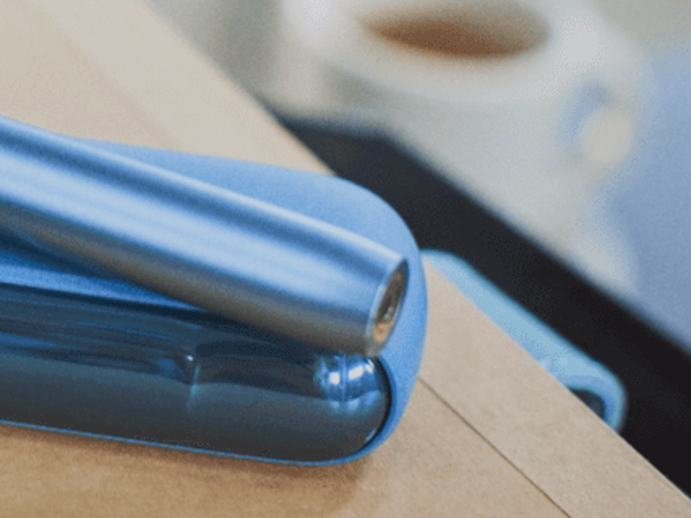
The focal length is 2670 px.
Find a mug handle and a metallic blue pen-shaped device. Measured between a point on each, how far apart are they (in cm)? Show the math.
Mug handle: at (607, 107), depth ≈ 49.3 cm
Metallic blue pen-shaped device: at (20, 185), depth ≈ 33.5 cm
Gap in the image plane ≈ 11.4 cm
Depth gap = 49.3 − 33.5 = 15.8 cm
Distance = √(gap in the image plane² + depth gap²) = √(11.4² + 15.8²) = 19.5 cm
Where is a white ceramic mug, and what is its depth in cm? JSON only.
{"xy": [467, 69], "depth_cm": 49.7}
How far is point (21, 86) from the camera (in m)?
0.41
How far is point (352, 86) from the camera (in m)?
0.50
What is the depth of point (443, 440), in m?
0.35
